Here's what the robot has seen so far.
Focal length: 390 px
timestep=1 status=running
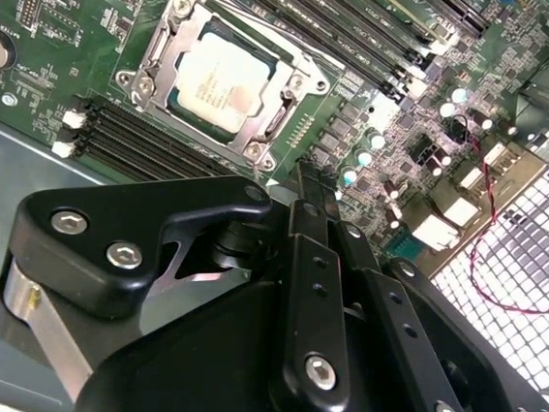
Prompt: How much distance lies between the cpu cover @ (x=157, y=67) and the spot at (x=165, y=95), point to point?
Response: 1.5cm

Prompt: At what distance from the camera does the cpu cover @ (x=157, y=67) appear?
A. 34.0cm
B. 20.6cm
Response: B

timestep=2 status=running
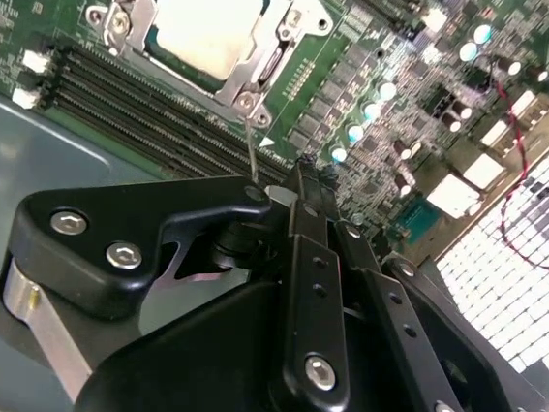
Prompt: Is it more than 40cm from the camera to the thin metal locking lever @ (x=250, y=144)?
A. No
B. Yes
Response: A

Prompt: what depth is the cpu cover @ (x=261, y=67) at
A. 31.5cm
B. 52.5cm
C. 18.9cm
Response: C

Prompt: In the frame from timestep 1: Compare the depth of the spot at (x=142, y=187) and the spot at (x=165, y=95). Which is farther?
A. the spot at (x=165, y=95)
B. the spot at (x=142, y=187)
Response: A

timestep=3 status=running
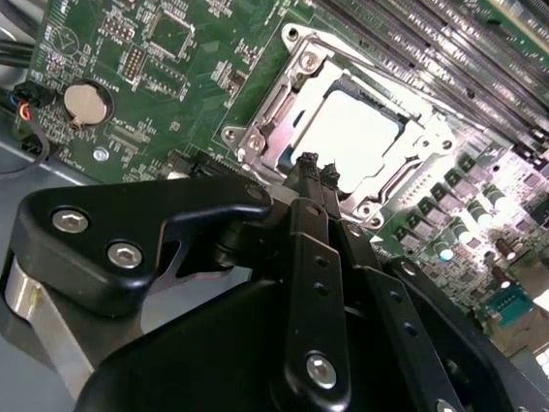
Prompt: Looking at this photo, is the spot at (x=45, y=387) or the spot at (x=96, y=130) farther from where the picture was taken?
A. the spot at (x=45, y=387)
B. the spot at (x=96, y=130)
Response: B

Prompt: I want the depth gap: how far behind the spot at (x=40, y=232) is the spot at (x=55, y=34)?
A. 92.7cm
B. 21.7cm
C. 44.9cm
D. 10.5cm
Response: D

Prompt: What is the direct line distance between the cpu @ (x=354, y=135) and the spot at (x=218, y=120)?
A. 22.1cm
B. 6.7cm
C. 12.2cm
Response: B

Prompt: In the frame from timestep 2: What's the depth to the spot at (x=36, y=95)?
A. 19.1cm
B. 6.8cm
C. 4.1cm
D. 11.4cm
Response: A

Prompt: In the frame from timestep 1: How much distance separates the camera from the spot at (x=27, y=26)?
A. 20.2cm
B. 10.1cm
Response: A

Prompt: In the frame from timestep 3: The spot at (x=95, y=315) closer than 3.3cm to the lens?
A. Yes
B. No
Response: B

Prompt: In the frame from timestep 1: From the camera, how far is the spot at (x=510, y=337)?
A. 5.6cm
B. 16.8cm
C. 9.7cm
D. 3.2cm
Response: B

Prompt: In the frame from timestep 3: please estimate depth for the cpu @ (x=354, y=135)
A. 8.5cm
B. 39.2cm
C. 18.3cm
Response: C

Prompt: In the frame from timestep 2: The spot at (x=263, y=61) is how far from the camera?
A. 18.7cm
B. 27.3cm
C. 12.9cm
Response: A

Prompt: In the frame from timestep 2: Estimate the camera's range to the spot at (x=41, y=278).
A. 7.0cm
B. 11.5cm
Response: A

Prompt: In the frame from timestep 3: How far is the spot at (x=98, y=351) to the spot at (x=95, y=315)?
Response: 0.8cm

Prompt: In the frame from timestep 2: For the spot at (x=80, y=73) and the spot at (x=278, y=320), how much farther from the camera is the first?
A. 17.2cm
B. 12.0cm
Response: B

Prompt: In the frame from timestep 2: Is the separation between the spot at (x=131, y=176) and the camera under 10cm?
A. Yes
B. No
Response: B

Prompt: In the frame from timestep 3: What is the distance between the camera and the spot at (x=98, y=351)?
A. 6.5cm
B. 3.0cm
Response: A

